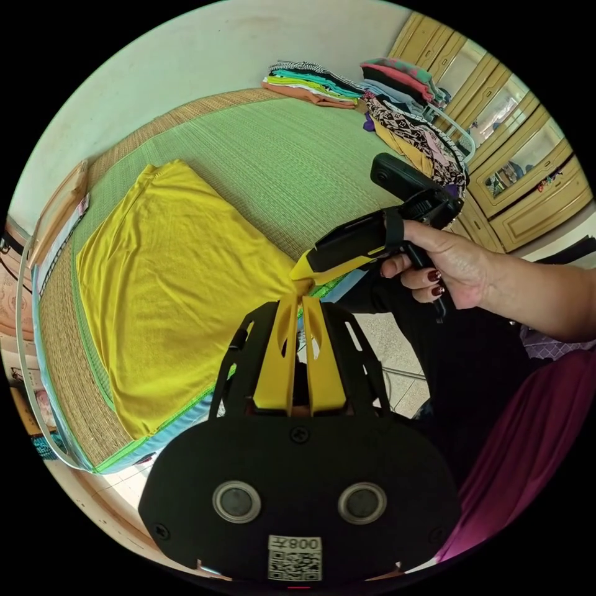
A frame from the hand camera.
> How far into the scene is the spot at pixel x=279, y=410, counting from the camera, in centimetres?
The spot at pixel x=279, y=410 sits about 6.0 centimetres away.
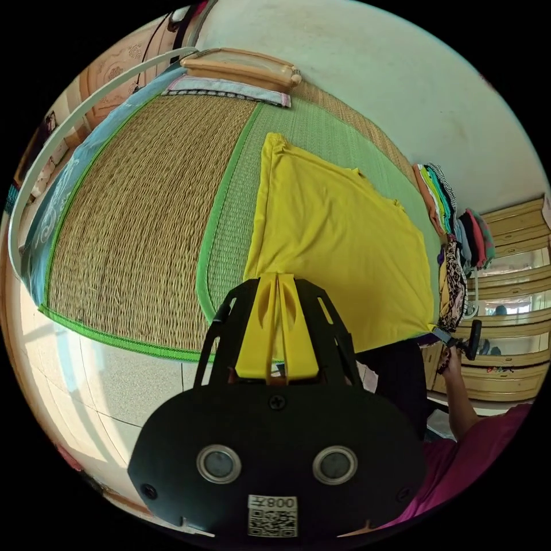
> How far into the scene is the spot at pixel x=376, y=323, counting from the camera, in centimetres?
The spot at pixel x=376, y=323 sits about 33.4 centimetres away.
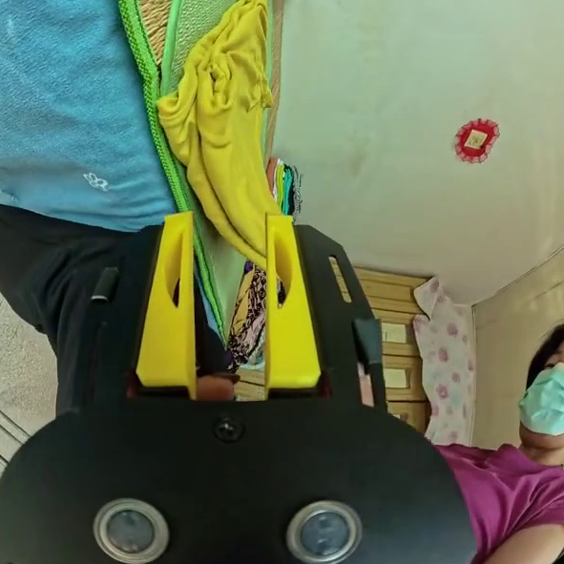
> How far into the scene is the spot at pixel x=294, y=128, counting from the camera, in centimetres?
The spot at pixel x=294, y=128 sits about 140.1 centimetres away.
